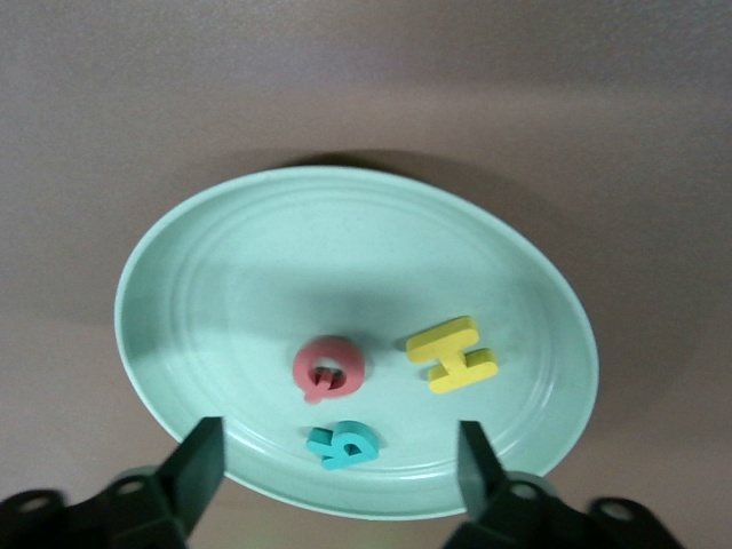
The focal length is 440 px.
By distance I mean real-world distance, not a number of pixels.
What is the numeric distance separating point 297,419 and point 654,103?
20.8cm

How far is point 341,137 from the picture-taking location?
0.509 ft

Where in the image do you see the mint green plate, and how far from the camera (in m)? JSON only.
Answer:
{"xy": [206, 286], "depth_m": 0.194}

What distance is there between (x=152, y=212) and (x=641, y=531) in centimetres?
19.0

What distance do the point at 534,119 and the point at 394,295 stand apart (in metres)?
0.08

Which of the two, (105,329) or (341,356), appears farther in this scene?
(105,329)

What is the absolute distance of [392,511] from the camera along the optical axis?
238mm

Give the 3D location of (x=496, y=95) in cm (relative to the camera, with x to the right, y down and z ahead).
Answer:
(4.1, -5.9, 14.1)

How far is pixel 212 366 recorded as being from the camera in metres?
0.22

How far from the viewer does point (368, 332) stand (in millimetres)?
198

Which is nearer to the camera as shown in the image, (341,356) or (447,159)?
(447,159)

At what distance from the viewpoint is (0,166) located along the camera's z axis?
178 millimetres

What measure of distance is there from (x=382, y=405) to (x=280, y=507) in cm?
14.0

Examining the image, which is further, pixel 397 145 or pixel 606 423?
pixel 606 423

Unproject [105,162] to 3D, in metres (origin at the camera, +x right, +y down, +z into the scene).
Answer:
(-0.103, -0.045, 0.171)

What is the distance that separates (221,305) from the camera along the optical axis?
20.1 cm

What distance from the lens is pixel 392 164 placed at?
15.8 cm

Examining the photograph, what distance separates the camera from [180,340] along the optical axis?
208 mm
